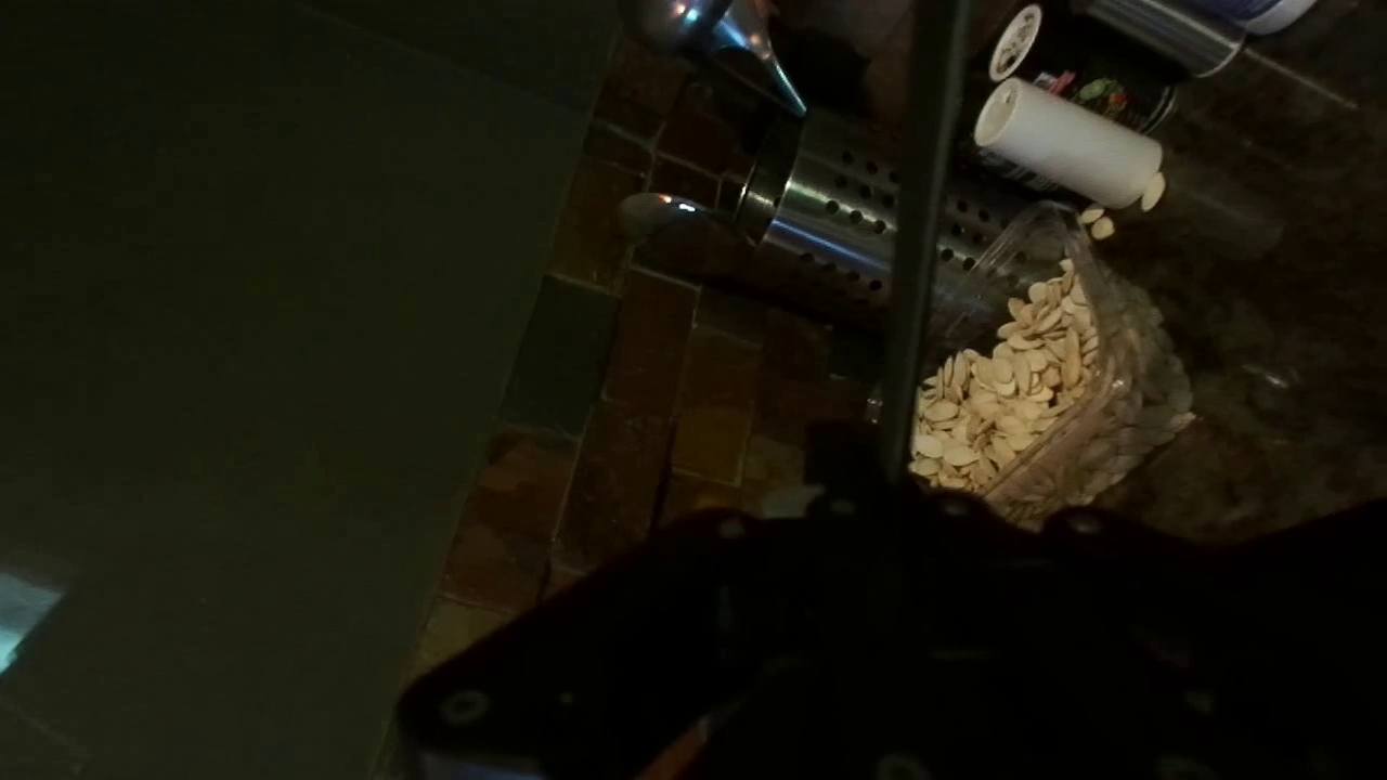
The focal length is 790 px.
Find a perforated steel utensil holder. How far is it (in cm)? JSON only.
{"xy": [835, 216], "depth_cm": 45.0}
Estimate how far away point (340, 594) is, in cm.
36.7
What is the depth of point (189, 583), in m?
0.350
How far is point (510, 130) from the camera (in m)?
0.530
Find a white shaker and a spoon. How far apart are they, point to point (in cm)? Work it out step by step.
White shaker: pixel (1073, 142), depth ≈ 42.1 cm
Spoon: pixel (662, 215), depth ≈ 44.4 cm
Difference across the image ≈ 22.1 cm
Depth difference = 44.4 - 42.1 = 2.3 cm
Total distance = √(difference across the image² + depth difference²) = √(22.1² + 2.3²) = 22.2 cm
